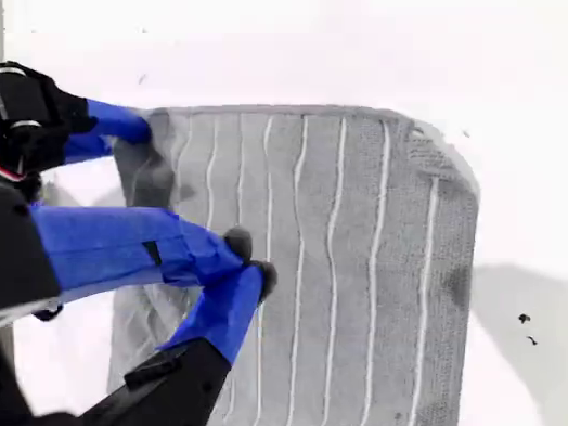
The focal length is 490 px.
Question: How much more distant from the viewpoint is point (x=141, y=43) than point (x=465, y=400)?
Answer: Estimated 12.3 cm.

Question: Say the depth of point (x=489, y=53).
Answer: Roughly 18.5 cm.

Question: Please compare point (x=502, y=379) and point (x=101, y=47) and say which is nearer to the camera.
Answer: Point (x=502, y=379) is closer to the camera.

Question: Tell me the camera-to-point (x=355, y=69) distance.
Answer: Maybe 22.0 cm.

